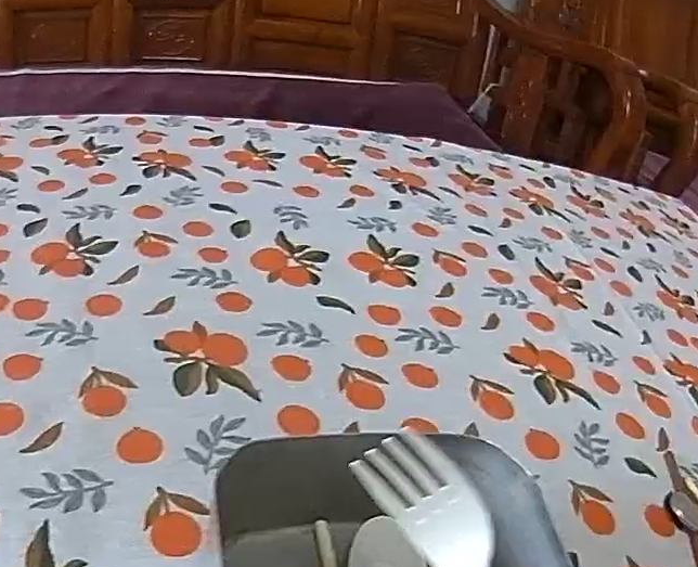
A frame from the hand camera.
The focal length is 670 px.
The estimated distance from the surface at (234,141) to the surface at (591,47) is 0.59 metres.
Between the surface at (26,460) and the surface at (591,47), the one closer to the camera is the surface at (26,460).
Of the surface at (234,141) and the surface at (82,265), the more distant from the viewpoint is the surface at (234,141).
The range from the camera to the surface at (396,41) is 1.28 metres.
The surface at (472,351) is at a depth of 0.40 metres.
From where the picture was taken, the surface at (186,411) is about 0.30 metres away.
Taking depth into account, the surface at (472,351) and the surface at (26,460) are 0.26 metres apart.
